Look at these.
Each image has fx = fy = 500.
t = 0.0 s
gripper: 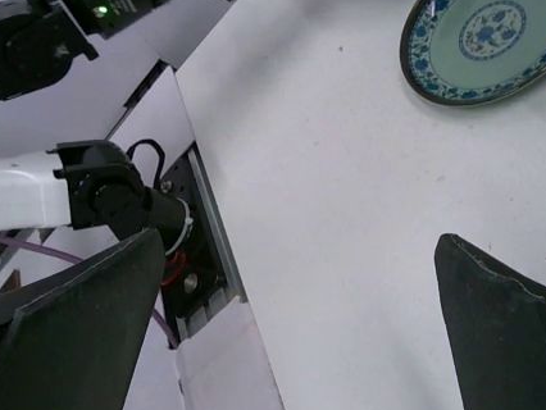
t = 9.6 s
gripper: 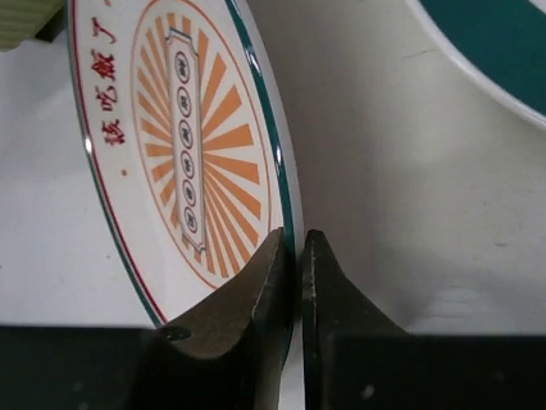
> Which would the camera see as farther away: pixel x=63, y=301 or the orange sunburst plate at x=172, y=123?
pixel x=63, y=301
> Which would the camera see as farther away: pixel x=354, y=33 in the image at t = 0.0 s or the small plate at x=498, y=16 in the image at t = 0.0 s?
pixel x=354, y=33 in the image at t = 0.0 s
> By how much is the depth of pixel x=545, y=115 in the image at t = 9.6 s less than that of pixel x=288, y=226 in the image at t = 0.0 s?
36.5 cm
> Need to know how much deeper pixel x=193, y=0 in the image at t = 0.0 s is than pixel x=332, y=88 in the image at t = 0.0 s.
23.7 cm
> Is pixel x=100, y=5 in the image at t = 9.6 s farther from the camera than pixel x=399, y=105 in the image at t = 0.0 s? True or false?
false
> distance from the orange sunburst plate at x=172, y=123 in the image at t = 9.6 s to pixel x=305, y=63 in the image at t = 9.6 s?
7.6 cm
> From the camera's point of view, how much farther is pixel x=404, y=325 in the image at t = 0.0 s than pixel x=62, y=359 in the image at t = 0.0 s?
24.5 cm
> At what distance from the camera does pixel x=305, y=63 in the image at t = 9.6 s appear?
17.7 cm
